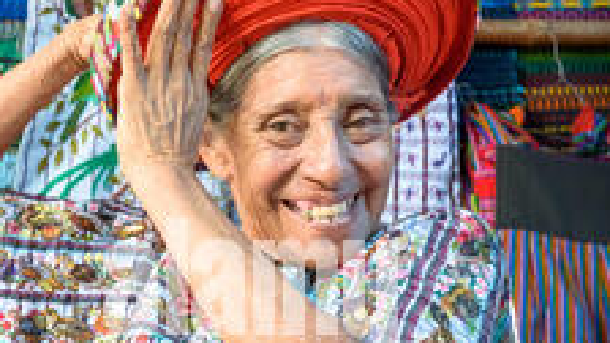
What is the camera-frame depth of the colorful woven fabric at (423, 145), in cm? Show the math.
Opposite edges: (450, 86), (450, 215)
Physical size parallel to the image plane ≈ 27.9 cm
Size in pixels = 215 − 86 = 129 px
Focal length ≈ 1110 px
Distance = focal length × physical size ÷ size in pixels = 1110 × 27.9 ÷ 129 = 240.1 cm
